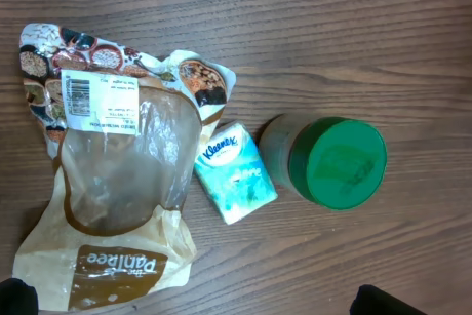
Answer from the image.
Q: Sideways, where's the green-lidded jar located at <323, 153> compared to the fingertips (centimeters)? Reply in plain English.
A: The arm's lateral step to align the jaws with the green-lidded jar located at <323, 153> is 9.1 cm right.
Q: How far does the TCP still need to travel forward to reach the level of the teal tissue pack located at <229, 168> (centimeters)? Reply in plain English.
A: The remaining forward travel before the fingers are even with the teal tissue pack located at <229, 168> is 18.1 cm.
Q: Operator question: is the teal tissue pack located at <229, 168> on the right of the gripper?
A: yes
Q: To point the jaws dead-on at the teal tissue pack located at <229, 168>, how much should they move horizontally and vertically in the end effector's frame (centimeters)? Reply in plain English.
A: Aligning the claw with the teal tissue pack located at <229, 168> in the gripper's frame takes 3.1 cm right and 4.0 cm down.
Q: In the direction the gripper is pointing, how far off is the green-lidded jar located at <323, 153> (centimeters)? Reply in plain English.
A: To be level with the green-lidded jar located at <323, 153>, the gripper must still advance 14.4 cm.
